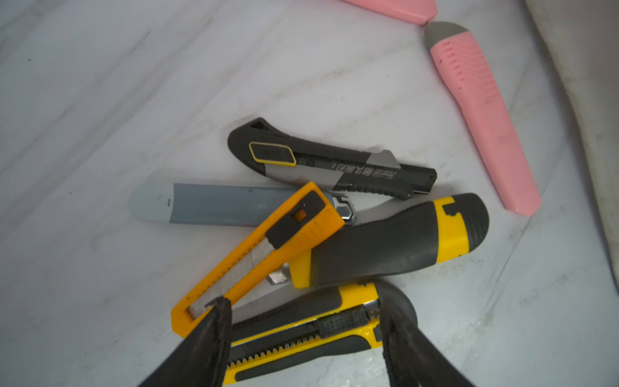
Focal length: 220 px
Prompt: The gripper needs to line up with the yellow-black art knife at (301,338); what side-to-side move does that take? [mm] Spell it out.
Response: Four millimetres left.

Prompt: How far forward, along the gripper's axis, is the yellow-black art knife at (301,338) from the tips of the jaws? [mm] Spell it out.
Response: Twenty-six millimetres.

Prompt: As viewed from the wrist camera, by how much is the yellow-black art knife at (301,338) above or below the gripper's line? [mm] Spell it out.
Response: Sixty-two millimetres down.

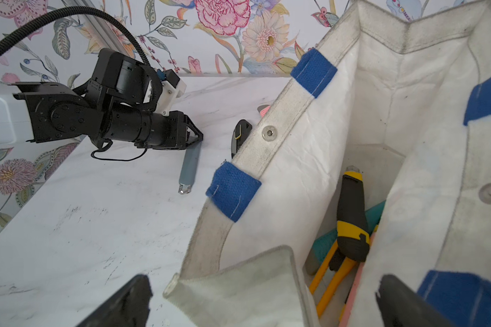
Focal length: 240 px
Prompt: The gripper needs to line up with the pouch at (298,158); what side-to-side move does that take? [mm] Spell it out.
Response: Thirty-two millimetres right.

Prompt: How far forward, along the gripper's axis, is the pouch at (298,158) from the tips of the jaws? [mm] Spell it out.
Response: One hundred thirty-nine millimetres.

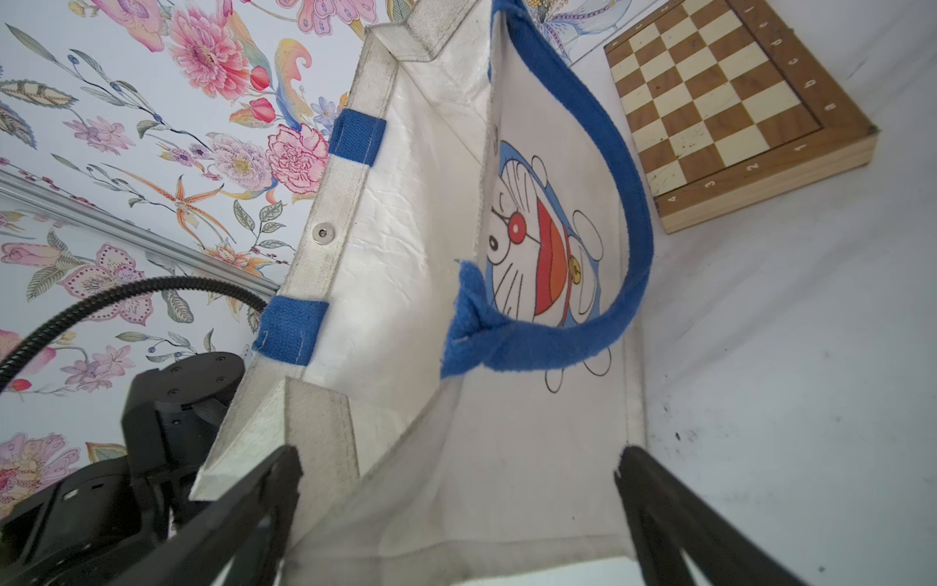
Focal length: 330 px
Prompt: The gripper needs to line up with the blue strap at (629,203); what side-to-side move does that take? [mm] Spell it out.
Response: One hundred six millimetres right.

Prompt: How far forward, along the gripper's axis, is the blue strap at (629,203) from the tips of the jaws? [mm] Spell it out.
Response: One hundred forty-two millimetres.

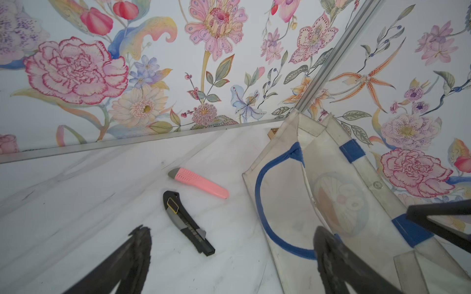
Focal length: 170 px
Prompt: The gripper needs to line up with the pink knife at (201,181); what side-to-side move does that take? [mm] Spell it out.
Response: Eighty-one millimetres left.

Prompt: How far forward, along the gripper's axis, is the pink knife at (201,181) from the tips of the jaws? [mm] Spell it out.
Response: Two hundred sixty-nine millimetres.

